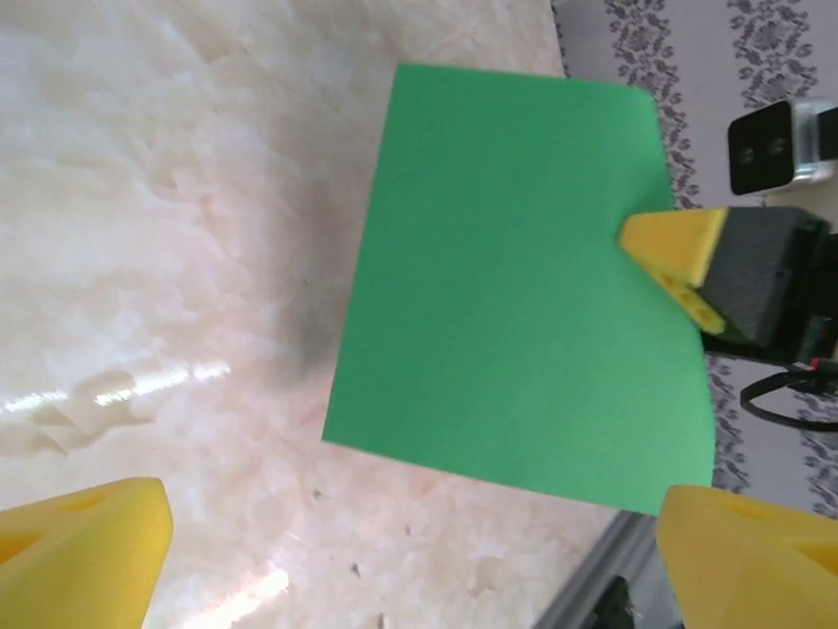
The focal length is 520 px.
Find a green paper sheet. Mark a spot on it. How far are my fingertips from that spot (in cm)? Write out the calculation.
Where the fingertips would meet: at (415, 507), depth: about 9.4 cm
Green paper sheet: at (513, 354), depth: about 22.1 cm
Ahead = object depth - fingertip depth = 22.1 - 9.4 = 12.7 cm
Right of the fingertips: about 4.3 cm
Down from the fingertips: about -1.9 cm
Straight-line distance = sqrt(ahead^2 + right^2 + down^2) = sqrt(12.7^2 + 4.3^2 + (-1.9)^2) = 13.5 cm
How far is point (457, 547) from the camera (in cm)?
37.6
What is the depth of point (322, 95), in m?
0.329
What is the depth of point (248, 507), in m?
0.258
